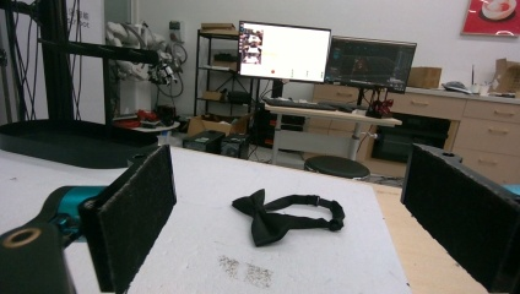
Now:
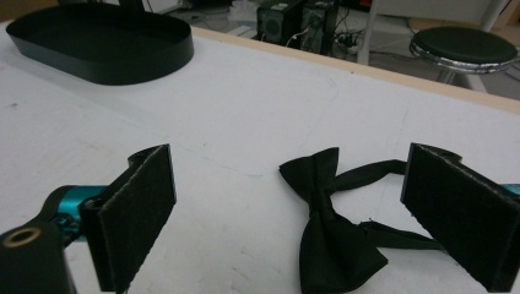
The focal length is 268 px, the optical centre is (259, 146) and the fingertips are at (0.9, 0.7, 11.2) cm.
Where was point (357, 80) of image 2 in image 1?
[269, 168]
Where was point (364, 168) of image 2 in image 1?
[279, 200]
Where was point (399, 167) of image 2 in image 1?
[297, 199]
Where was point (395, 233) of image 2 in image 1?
[296, 217]
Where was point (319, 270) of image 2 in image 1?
[262, 233]
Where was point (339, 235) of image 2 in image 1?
[269, 217]
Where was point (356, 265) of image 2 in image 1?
[279, 226]
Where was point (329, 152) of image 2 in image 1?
[259, 192]
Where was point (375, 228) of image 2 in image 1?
[287, 217]
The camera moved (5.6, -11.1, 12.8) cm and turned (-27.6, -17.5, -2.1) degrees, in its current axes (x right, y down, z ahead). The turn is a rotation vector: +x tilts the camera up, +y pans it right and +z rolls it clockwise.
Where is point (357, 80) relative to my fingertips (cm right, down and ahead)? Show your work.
Match in image 1: (269, 168)
Lens distortion: small
Without the rotation = (269, 168) rotated by (27.6, 17.5, 2.1) degrees = (363, 31)
Shift in y = 31 - 80 = -49 px
Pixels from centre = 31 - 146 = -115 px
Depth = (focal length * move down - pixels from centre * move ahead) / shift = (268 * (-11.1) - (-115) * 12.8) / (-49) = (-2974.8 - (-1472)) / (-49) = -1502.8 / (-49) = 30.7 cm
Right of the camera = (x - centre x) * depth / focal length = (357 - 259) * 30.7 / 268 = 11.2 cm
Down from the camera = (y - centre y) * depth / focal length = (80 - 146) * 30.7 / 268 = -7.6 cm
From the fingertips = (right, down, depth) - fingertips = (11.2, -7.6, 30.7) - (0.9, 0.7, 11.2) = (10.3, -8.3, 19.5) cm
Between the fingers? no
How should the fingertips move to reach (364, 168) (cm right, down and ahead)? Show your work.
Match in image 1: (279, 200)
Lens distortion: small
Without the rotation = (279, 200) rotated by (27.6, 17.5, 2.1) degrees = (369, 69)
Shift in y = 69 - 168 = -99 px
Pixels from centre = 69 - 146 = -77 px
Depth = (focal length * move down - pixels from centre * move ahead) / shift = (268 * (-11.1) - (-77) * 12.8) / (-99) = (-2974.8 - (-985.6)) / (-99) = -1989.2 / (-99) = 20.1 cm
Right of the camera = (x - centre x) * depth / focal length = (364 - 259) * 20.1 / 268 = 7.9 cm
Down from the camera = (y - centre y) * depth / focal length = (168 - 146) * 20.1 / 268 = 1.7 cm
From the fingertips = (right, down, depth) - fingertips = (7.9, 1.7, 20.1) - (0.9, 0.7, 11.2) = (7.0, 1.0, 8.9) cm
Between the fingers? no
